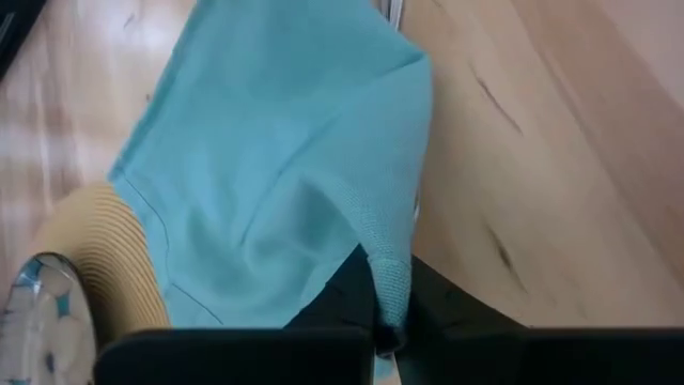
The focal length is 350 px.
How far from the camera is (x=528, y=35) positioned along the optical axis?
0.143m

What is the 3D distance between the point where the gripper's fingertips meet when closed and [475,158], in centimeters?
7.1

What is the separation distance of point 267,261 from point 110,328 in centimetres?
19.7

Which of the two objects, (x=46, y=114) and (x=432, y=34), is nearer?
(x=432, y=34)

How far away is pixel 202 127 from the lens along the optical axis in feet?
0.767

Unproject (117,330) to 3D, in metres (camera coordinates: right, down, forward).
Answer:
(-0.185, 0.111, 0.280)

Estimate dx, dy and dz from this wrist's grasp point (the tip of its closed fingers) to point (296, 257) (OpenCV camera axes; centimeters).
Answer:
(-3.4, 1.3, 6.5)

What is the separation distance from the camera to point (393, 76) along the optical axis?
16.0 cm

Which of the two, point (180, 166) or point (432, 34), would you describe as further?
point (180, 166)

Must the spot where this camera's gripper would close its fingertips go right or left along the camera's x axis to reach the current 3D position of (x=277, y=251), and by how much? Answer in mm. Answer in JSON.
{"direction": "left", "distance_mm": 45}

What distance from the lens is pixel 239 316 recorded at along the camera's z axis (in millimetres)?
194

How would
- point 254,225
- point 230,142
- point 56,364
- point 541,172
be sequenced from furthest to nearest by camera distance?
1. point 56,364
2. point 230,142
3. point 254,225
4. point 541,172

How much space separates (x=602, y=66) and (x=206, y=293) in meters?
0.227

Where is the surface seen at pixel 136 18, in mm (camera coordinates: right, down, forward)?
(-193, -164, 320)

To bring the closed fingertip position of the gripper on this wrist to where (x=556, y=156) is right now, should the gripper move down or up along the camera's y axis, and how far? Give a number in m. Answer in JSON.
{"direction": "up", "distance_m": 0.033}

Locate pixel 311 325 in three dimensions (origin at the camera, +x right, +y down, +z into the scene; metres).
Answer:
(-0.005, 0.022, 0.057)

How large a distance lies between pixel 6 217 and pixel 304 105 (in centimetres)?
50.2

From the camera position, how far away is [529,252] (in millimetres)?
136

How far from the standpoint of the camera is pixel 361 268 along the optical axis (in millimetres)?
83

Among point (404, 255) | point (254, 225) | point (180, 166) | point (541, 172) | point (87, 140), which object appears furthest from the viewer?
point (87, 140)

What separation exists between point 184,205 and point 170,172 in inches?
1.24

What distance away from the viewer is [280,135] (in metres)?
0.196

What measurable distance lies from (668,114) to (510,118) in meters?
0.050

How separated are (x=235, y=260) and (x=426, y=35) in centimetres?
15.9

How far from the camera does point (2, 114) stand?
0.497 meters

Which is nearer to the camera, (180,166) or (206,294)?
(206,294)

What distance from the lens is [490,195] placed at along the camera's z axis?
14.5cm
